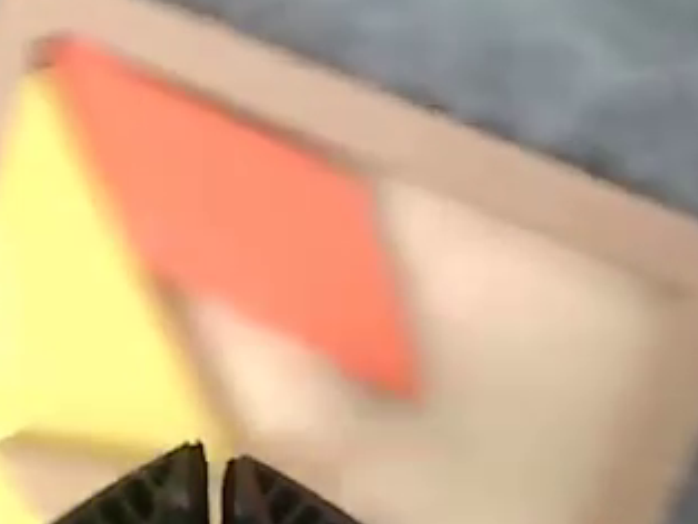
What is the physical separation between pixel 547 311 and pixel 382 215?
0.03 m

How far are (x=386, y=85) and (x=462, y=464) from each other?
0.06m

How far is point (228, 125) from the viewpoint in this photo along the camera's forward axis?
155mm

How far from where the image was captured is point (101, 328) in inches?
6.08

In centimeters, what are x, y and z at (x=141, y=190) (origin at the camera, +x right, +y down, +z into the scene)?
(-3.2, -1.1, 15.4)

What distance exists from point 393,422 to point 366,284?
1.01 inches

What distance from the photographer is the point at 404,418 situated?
168 millimetres

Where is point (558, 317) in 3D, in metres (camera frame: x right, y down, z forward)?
(0.034, 0.009, 0.169)

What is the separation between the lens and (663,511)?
174 mm

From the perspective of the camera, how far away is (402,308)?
0.17m

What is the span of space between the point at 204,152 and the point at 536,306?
60 millimetres

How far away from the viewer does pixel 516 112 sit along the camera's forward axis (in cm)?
17.1

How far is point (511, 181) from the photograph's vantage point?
0.16 meters

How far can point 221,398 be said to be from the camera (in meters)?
0.16

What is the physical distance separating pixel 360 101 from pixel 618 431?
6.8 centimetres

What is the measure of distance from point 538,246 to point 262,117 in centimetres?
5.0

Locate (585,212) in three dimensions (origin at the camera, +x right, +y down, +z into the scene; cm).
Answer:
(3.7, -0.8, 16.4)

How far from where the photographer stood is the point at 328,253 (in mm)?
156
